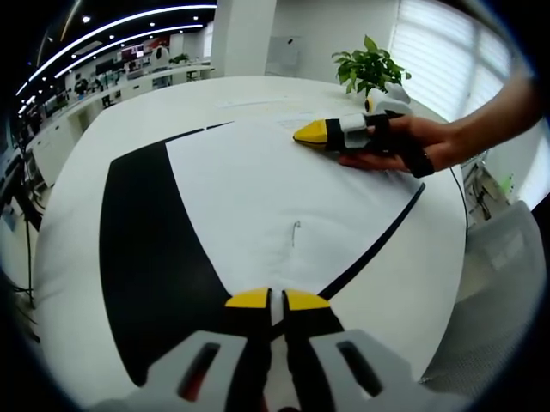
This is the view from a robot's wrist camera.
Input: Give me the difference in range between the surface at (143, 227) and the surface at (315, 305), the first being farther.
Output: Something like 5.7 cm.
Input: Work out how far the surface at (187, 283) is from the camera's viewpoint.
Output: Looks like 11.7 cm.
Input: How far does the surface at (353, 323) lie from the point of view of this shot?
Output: Roughly 11.1 cm.
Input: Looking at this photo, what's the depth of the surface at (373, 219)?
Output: Close to 17.8 cm.
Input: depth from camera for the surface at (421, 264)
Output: The camera is 15.1 cm from the surface at (421, 264).
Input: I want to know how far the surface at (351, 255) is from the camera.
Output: Close to 14.8 cm.
